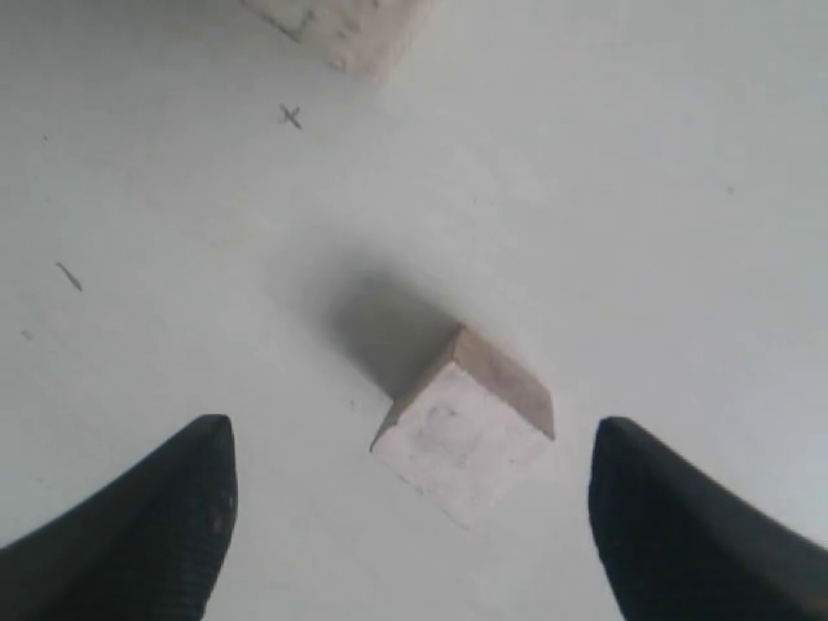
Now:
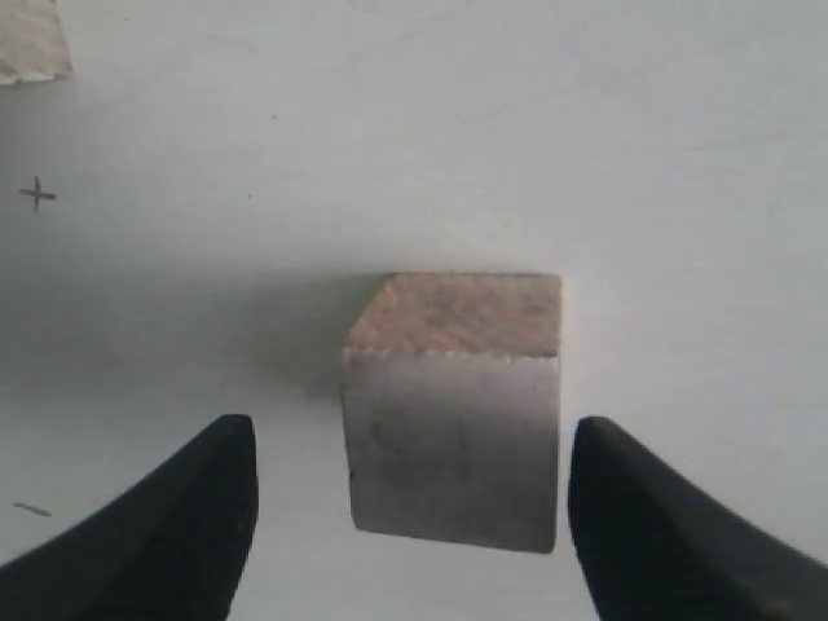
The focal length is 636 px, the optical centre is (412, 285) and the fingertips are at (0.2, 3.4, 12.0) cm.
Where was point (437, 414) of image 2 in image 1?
[472, 427]
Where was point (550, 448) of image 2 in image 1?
[514, 481]
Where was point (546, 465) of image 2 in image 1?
[508, 486]
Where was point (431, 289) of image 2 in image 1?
[487, 353]
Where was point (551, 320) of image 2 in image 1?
[550, 418]
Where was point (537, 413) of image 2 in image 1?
[522, 460]
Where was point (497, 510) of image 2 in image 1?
[460, 492]
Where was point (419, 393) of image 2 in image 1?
[471, 411]
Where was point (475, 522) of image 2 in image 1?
[443, 490]
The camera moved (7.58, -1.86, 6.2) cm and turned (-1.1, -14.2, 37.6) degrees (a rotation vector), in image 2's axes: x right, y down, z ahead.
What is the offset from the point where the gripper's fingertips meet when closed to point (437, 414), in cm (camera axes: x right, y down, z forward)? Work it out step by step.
Match in image 1: (472, 427)
Lens distortion: small
Corrected for the turn = (472, 427) rotated by (1.1, 14.2, -37.6) degrees = (704, 302)
Disparity in x = 704 − 437 = 267 px
Pixels from centre = 704 − 412 = 292 px
Depth = (focal length × move right − pixels from centre × move ahead) ÷ disparity = (636 × 7.58 − 292 × 6.2) ÷ 267 = (4820.88 − 1810.4) ÷ 267 = 3010.48 ÷ 267 = 11.3 cm
Right of the camera = (x − centre x) × depth ÷ focal length = (437 − 412) × 11.3 ÷ 636 = 0.4 cm
Down from the camera = (y − centre y) × depth ÷ focal length = (414 − 285) × 11.3 ÷ 636 = 2.3 cm
Offset = (right, down, depth) − fingertips = (0.4, 2.3, 11.3) − (0.2, 3.4, 12.0) = (0.2, -1.1, -0.7) cm
Between the fingers? maybe
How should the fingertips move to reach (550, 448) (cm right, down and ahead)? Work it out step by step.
Match in image 1: (514, 481)
Lens distortion: small
Corrected for the turn = (514, 481) rotated by (1.1, 14.2, -37.6) degrees = (782, 321)
Disparity in x = 782 − 550 = 232 px
Pixels from centre = 782 − 412 = 370 px
Depth = (focal length × move right − pixels from centre × move ahead) ÷ disparity = (636 × 7.58 − 370 × 6.2) ÷ 232 = (4820.88 − 2294) ÷ 232 = 2526.88 ÷ 232 = 10.9 cm
Right of the camera = (x − centre x) × depth ÷ focal length = (550 − 412) × 10.9 ÷ 636 = 2.4 cm
Down from the camera = (y − centre y) × depth ÷ focal length = (448 − 285) × 10.9 ÷ 636 = 2.8 cm
Offset = (right, down, depth) − fingertips = (2.4, 2.8, 10.9) − (0.2, 3.4, 12.0) = (2.2, -0.6, -1.1) cm
Between the fingers? maybe
